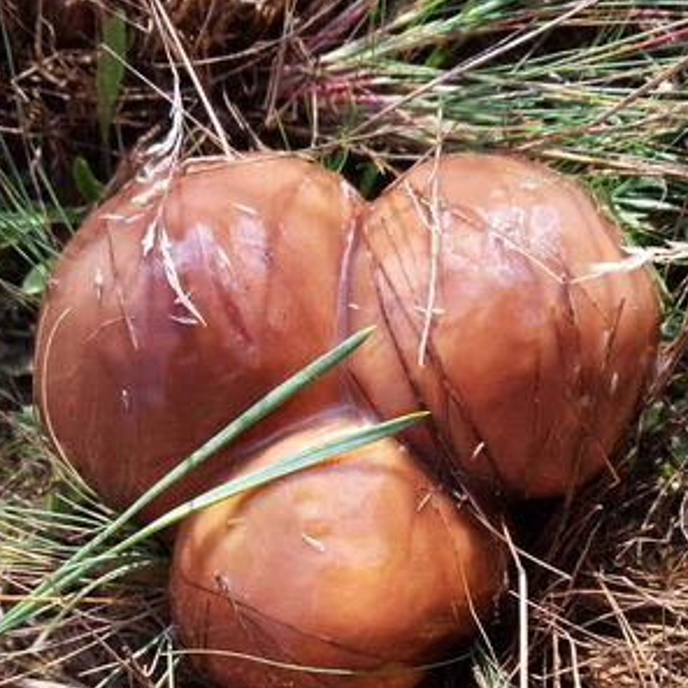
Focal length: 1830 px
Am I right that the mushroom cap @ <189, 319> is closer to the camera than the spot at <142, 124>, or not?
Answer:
Yes
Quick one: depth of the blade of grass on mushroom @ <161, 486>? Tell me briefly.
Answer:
Close to 322 millimeters.
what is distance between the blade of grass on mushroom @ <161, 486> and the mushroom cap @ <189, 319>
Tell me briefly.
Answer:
About 32 millimeters apart.
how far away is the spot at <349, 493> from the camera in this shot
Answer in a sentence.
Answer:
The depth is 332 millimeters.
